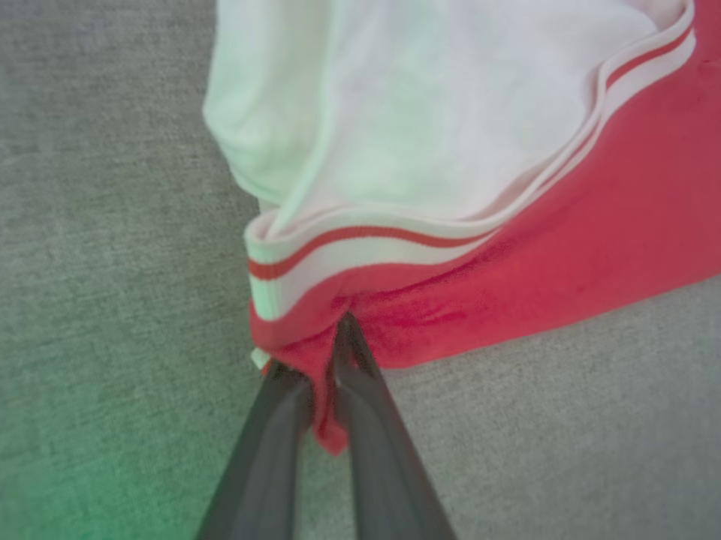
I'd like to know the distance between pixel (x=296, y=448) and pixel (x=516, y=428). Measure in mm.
78
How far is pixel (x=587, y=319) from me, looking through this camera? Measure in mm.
123
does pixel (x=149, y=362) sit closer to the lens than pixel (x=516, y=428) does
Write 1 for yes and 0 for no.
1
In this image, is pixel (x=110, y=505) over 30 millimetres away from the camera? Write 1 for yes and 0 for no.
1
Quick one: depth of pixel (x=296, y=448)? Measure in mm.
63
